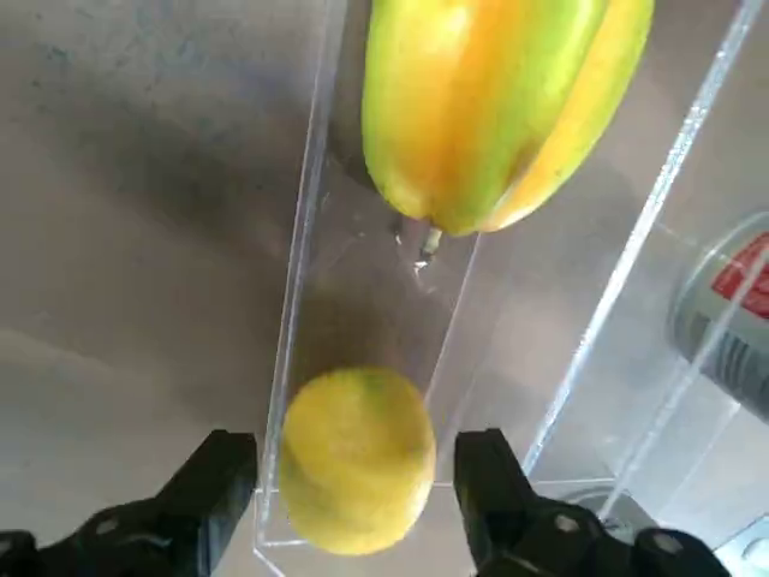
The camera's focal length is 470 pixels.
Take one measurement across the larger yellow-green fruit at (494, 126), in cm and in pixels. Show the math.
Actual span ~ 6.8 cm
Edges: (362, 126), (607, 126)
Apparent span = 607 - 362 = 245 px
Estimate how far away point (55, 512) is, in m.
0.207
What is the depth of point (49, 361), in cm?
17.2
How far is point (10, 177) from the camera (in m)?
0.142
